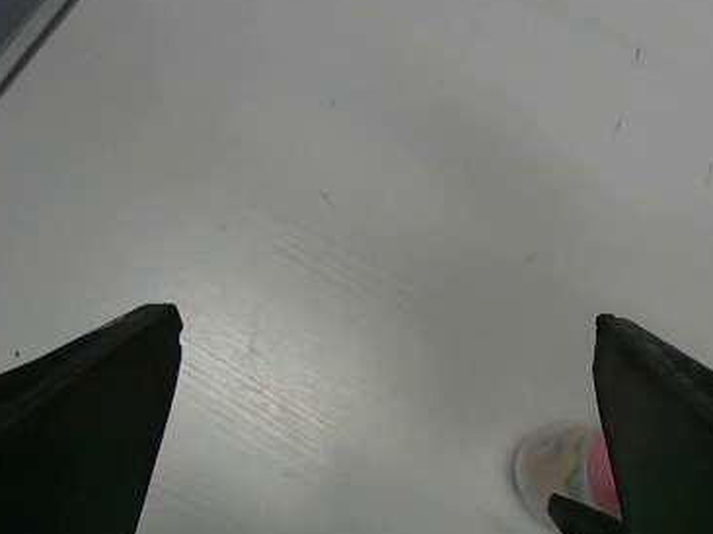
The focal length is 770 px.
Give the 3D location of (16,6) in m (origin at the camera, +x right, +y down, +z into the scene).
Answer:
(-0.197, -0.152, 0.454)

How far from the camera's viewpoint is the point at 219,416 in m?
0.381

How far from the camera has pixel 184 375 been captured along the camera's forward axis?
0.384 m

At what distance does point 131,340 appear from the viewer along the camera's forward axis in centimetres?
13.0

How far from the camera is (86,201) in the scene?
15.78 inches

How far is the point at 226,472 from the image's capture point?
1.231ft

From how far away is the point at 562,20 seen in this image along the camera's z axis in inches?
18.20

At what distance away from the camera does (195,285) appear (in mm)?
396

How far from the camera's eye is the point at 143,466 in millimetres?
136

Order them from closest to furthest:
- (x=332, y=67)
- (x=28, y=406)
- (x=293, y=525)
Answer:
(x=28, y=406) < (x=293, y=525) < (x=332, y=67)

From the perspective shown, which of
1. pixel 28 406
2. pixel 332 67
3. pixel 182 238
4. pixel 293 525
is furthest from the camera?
pixel 332 67

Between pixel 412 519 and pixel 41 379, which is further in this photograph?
pixel 412 519

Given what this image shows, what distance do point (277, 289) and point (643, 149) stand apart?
9.15 inches

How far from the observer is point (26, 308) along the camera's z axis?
1.260 ft

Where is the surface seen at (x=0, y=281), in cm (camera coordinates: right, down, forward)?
(-17.3, 0.7, 38.6)

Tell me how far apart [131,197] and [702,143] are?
0.334 meters

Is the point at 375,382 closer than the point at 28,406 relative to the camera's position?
No

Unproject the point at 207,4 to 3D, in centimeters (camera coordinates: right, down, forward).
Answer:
(-8.4, -14.9, 43.7)

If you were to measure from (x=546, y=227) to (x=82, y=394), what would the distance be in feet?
1.145

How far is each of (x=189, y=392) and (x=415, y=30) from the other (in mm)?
242

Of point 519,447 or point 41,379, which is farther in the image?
point 519,447

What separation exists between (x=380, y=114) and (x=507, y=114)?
7.5cm

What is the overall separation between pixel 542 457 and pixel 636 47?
267 millimetres
